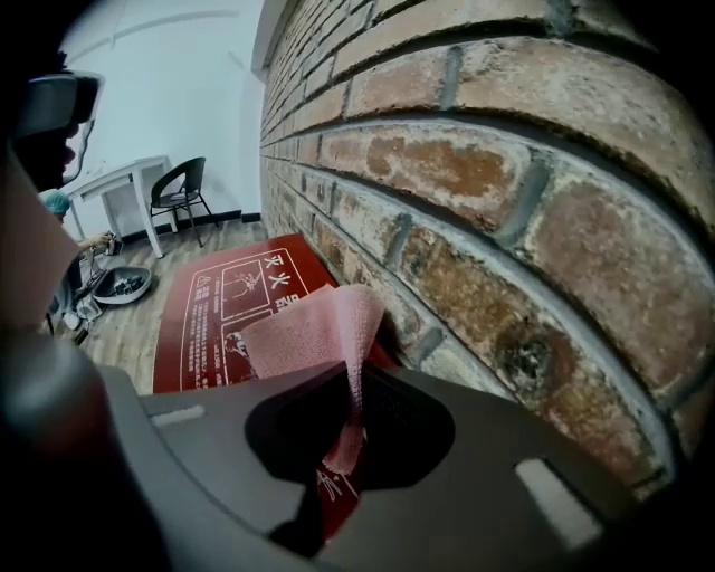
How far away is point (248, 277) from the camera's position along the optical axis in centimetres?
16.9

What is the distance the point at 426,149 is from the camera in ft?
0.271

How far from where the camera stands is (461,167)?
7.0 centimetres

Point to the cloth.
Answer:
[313, 330]

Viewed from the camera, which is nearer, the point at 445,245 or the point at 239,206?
the point at 445,245

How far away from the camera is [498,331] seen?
7.2 cm

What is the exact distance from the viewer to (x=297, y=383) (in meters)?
0.072

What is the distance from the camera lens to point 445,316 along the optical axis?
3.95 inches

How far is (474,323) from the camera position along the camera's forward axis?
0.084 metres

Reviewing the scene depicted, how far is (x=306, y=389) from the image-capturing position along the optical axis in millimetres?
69

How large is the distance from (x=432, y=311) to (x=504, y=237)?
0.209ft

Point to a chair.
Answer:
[184, 184]

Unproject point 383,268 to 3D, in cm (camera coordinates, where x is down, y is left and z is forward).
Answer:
(-1.0, -2.3, 14.3)

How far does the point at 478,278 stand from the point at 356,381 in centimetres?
9.1

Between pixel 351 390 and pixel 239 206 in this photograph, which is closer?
pixel 351 390

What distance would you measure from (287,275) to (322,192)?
125mm

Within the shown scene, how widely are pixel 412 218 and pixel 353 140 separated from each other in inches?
4.19

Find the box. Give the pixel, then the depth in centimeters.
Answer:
[218, 308], 13.3 centimeters

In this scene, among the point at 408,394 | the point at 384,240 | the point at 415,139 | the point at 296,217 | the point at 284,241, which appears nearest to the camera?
the point at 408,394

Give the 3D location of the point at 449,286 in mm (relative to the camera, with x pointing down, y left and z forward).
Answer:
(4, -56, 94)
